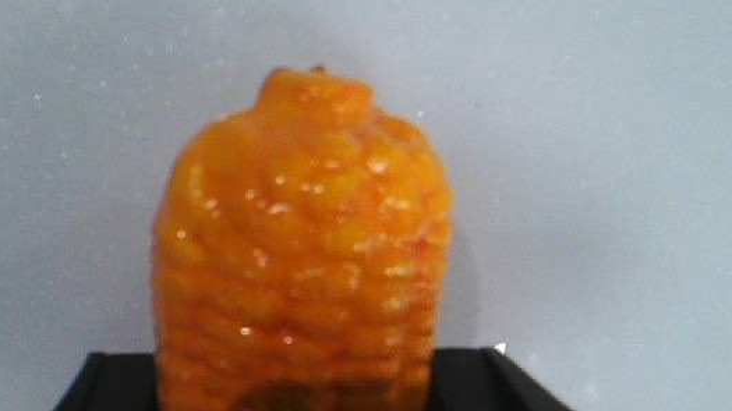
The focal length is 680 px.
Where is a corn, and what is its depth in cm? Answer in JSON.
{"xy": [304, 226], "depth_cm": 8.6}
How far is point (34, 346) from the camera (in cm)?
13.3
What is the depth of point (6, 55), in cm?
12.4
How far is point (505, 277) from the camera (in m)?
0.129
